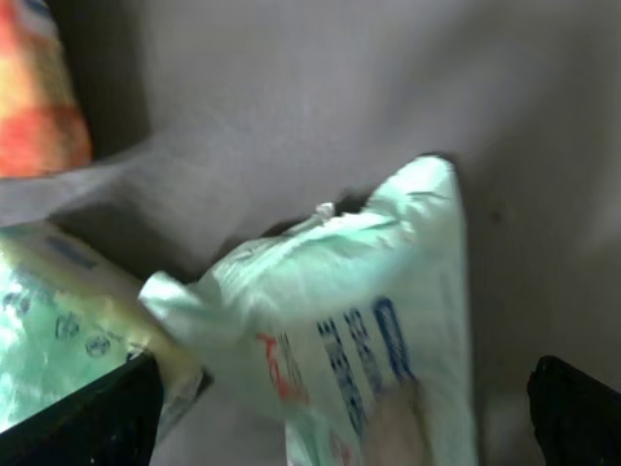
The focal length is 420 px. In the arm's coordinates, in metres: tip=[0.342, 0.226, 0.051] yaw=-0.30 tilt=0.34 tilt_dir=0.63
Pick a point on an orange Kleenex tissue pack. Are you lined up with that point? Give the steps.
Orange Kleenex tissue pack: pixel (7, 131)
Going straight down, the gripper lands at: (337, 382)
Offset right in the image ~ -0.063 m
Offset up in the image ~ 0.054 m
Image right, in the arm's axes = (cos(yaw), sin(yaw)) = (cos(-0.30), sin(-0.30)) = (0.955, -0.296)
Image up, in the arm's axes = (-sin(yaw), cos(yaw)) = (0.296, 0.955)
Move = offset right * image right + offset up * image up = -0.063 * (0.955, -0.296) + 0.054 * (0.296, 0.955) = (-0.044, 0.070) m
Target = tip + move = (0.342, 0.226) + (-0.044, 0.070) = (0.298, 0.296) m
Length of the move = sqrt((-0.044)**2 + 0.070**2) = 0.083 m
Lined up (within 0.02 m)? 0.083 >= 0.02, so no
